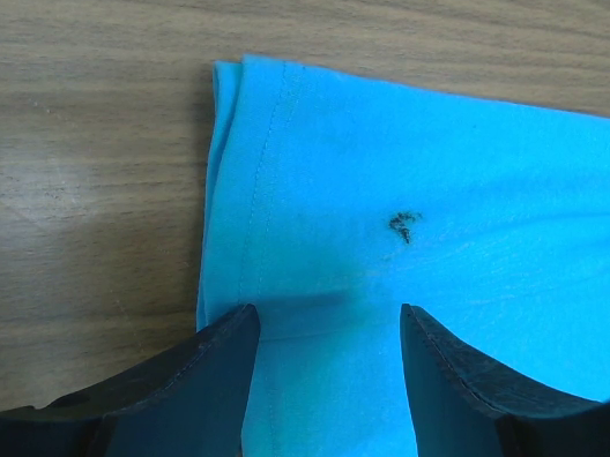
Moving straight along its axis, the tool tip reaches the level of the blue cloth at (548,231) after 2 in.
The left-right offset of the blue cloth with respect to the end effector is 4 in right.
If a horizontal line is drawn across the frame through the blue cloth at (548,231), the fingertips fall below it.
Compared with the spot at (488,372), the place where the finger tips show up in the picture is higher.
